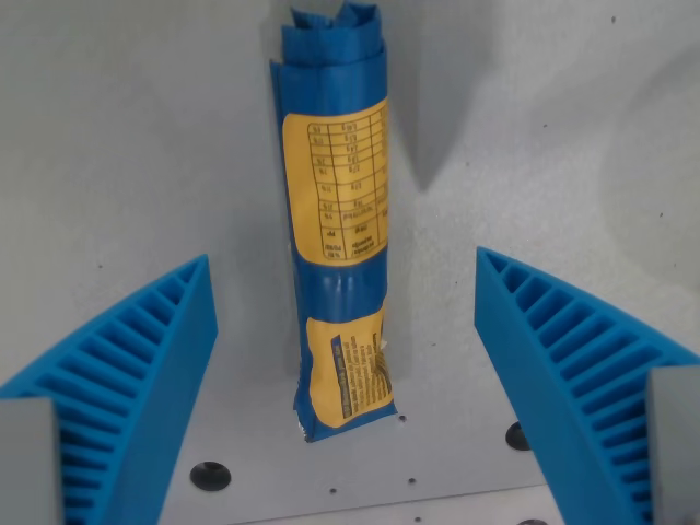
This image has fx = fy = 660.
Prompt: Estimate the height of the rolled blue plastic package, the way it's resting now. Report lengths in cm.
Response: 3.4 cm

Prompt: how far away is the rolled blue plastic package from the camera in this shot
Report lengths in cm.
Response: 18.5 cm

